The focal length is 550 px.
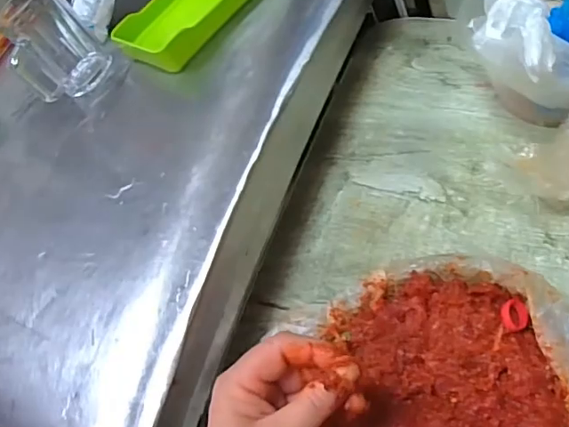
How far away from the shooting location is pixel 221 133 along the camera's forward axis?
47.0 cm

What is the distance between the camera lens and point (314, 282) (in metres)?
0.488

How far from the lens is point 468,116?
51.5cm

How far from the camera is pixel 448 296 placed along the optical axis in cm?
36.8

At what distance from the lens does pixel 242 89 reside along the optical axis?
1.635 feet

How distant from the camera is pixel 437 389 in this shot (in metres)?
0.353

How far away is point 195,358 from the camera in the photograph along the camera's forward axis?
1.274 ft
